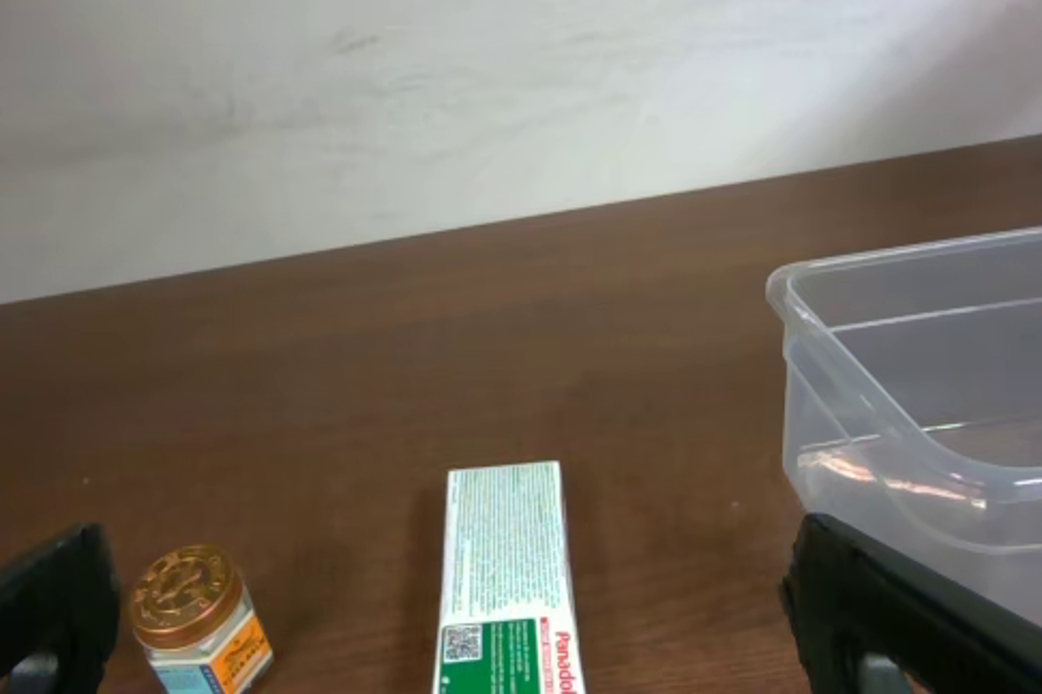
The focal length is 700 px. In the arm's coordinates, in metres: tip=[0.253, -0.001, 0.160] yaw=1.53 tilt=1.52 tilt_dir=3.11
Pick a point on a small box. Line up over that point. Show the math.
Small box: at (507, 615)
Spot straight below the gripper: below the image
Error right in the image ≈ -0.002 m
Error up in the image ≈ 0.096 m
Image right, in the arm's axes = (cos(yaw), sin(yaw)) = (cos(1.53), sin(1.53)) = (0.041, 0.999)
Image up, in the arm's axes = (-sin(yaw), cos(yaw)) = (-0.999, 0.041)
Move = error right × image right + error up × image up = -0.002 × (0.041, 0.999) + 0.096 × (-0.999, 0.041) = (-0.096, 0.002) m
Target = tip + move = (0.253, -0.001) + (-0.096, 0.002) = (0.157, 0.001) m
Distance to move = √((-0.096)² + 0.002²) = 0.096 m
Lined up to begin with (within 0.02 m)? 0.096 ≥ 0.02, so no
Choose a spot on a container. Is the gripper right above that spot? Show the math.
Container: at (963, 341)
Spot straight below the gripper: below the image
Error right in the image ≈ 0.210 m
Error up in the image ≈ 0.193 m
Image right, in the arm's axes = (cos(yaw), sin(yaw)) = (cos(1.53), sin(1.53)) = (0.041, 0.999)
Image up, in the arm's axes = (-sin(yaw), cos(yaw)) = (-0.999, 0.041)
Move = error right × image right + error up × image up = 0.210 × (0.041, 0.999) + 0.193 × (-0.999, 0.041) = (-0.184, 0.218) m
Target = tip + move = (0.253, -0.001) + (-0.184, 0.218) = (0.069, 0.217) m
Distance to move = √((-0.184)² + 0.218²) = 0.285 m
Lined up (within 0.02 m)? 0.285 ≥ 0.02, so no
